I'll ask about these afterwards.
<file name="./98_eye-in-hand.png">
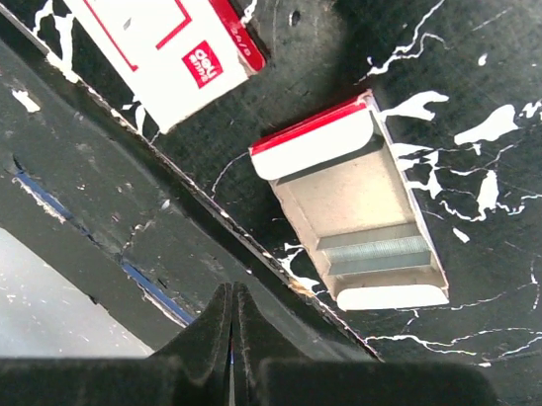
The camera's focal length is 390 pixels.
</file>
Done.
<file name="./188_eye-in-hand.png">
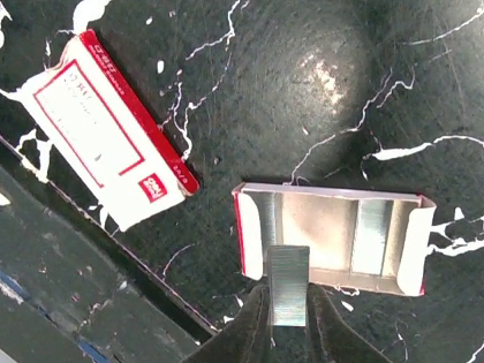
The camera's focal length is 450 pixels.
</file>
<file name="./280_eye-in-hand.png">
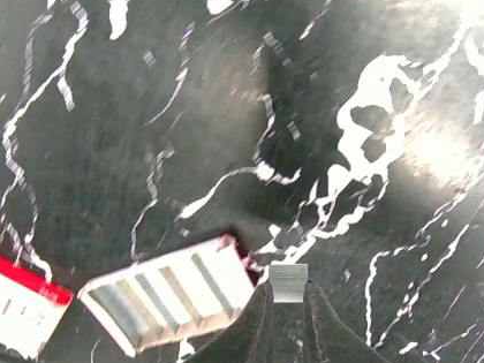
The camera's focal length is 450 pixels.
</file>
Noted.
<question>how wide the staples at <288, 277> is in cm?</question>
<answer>1.2 cm</answer>
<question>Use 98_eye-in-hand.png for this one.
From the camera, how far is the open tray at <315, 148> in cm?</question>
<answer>11.0 cm</answer>
